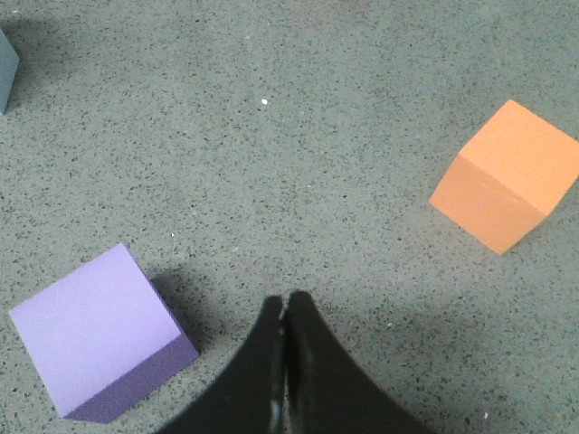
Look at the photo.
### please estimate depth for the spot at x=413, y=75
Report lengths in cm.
Looks like 37.9 centimetres.

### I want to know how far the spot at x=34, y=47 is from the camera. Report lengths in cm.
About 37.8 centimetres from the camera.

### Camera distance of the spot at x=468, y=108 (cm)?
36.3 centimetres from the camera.

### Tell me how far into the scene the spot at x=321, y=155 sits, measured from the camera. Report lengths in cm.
The camera is 33.7 centimetres from the spot at x=321, y=155.

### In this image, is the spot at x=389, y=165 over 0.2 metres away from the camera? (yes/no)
yes

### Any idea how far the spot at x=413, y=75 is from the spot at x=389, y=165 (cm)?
~9.6 centimetres

